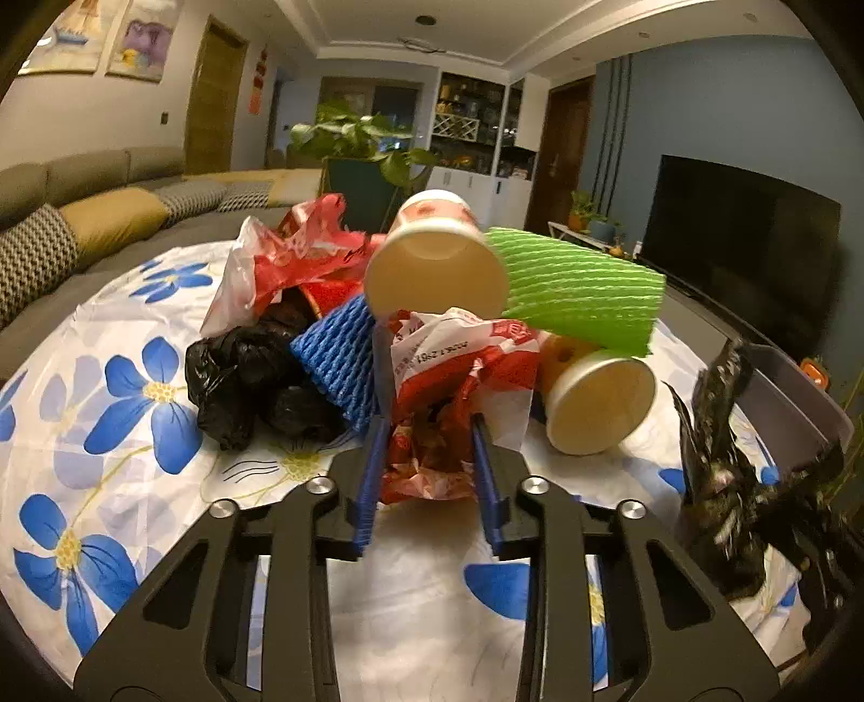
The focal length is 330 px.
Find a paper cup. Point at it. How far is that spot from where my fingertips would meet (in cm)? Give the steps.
Where the fingertips would meet: at (429, 431), depth ≈ 13.1 cm
Paper cup: at (430, 254), depth ≈ 13.9 cm
Forward = object depth - fingertip depth = 13.9 - 13.1 = 0.8 cm
Right of the fingertips ≈ 0.1 cm
Down from the fingertips ≈ -7.4 cm
Straight-line distance = √(forward² + right² + down²) = √(0.8² + 0.1² + (-7.4)²) = 7.4 cm
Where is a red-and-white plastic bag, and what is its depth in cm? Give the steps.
Location: (469, 359)
Edges: (394, 403), (529, 410)
Size in the image = √((529 - 394)² + (410 - 403)²) = 135 px
True size ≈ 5.1 cm
Depth = focal length · true size / size in the image = 330 · 5.1 / 135 = 12.5 cm
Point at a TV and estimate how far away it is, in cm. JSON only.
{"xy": [700, 240], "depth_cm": 139.3}
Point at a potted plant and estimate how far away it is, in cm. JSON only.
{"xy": [583, 206], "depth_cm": 255.2}
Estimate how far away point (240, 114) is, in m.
2.435
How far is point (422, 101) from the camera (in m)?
3.863
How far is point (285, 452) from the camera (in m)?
0.149
